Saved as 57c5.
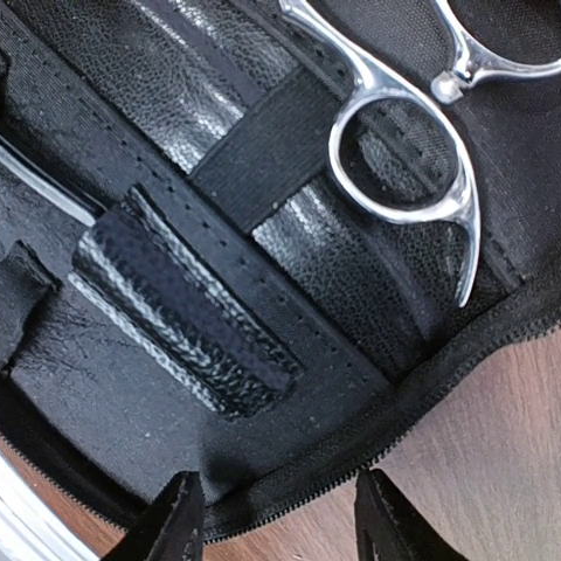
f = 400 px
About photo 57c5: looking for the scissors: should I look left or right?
right

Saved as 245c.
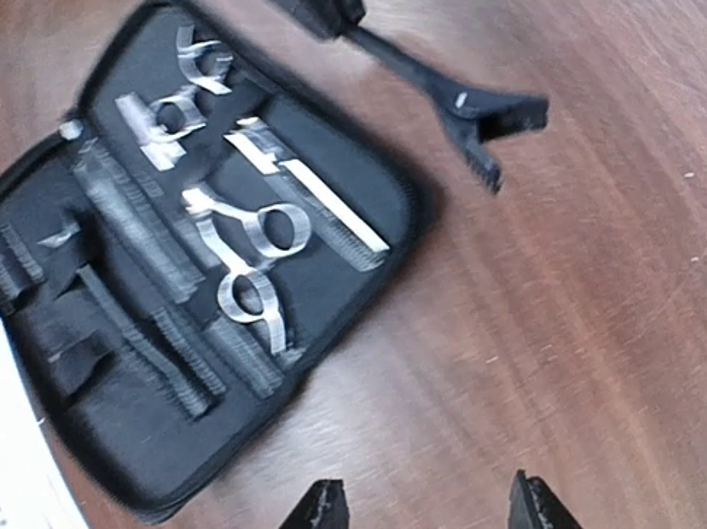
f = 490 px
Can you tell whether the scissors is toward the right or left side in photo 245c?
left

